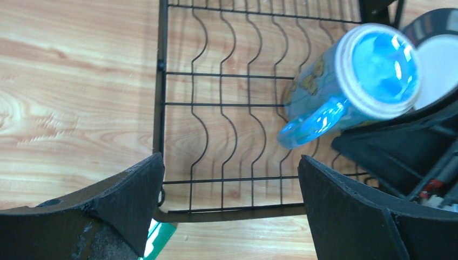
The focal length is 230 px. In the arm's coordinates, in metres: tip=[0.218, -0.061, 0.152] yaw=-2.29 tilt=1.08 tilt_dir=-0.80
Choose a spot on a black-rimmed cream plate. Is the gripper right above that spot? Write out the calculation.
Black-rimmed cream plate: at (431, 32)
Spot straight below the gripper: (212, 167)
Error right in the picture ~ 0.294 m
Error up in the picture ~ 0.188 m
Picture right, in the arm's axes = (cos(yaw), sin(yaw)) = (cos(-2.29), sin(-2.29)) = (-0.659, -0.752)
Picture up, in the arm's axes = (-sin(yaw), cos(yaw)) = (0.752, -0.659)
Move = error right * picture right + error up * picture up = 0.294 * (-0.659, -0.752) + 0.188 * (0.752, -0.659) = (-0.052, -0.345) m
New position = tip + move = (0.218, -0.061) + (-0.052, -0.345) = (0.166, -0.406) m
Length of the move = sqrt((-0.052)**2 + (-0.345)**2) = 0.349 m
Lined up (within 0.02 m)? 0.349 >= 0.02, so no
